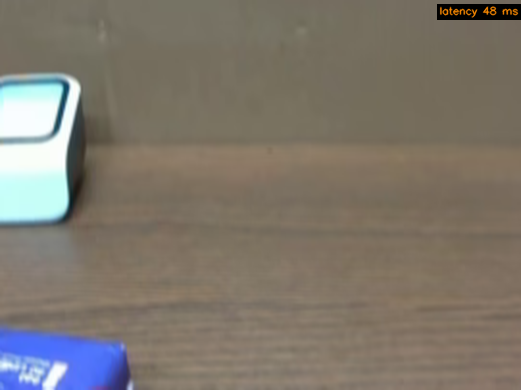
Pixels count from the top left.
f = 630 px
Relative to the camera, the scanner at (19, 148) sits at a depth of 48.0cm.
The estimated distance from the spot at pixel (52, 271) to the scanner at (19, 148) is 10.8cm.
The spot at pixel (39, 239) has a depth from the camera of 48.0cm.
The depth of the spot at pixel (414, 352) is 36.9cm.
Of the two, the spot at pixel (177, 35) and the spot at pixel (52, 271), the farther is the spot at pixel (177, 35).
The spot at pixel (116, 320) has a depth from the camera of 39.2cm.
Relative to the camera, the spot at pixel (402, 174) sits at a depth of 57.6cm.
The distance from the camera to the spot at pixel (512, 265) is 44.5cm.
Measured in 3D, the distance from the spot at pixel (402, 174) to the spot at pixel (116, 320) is 30.3cm.
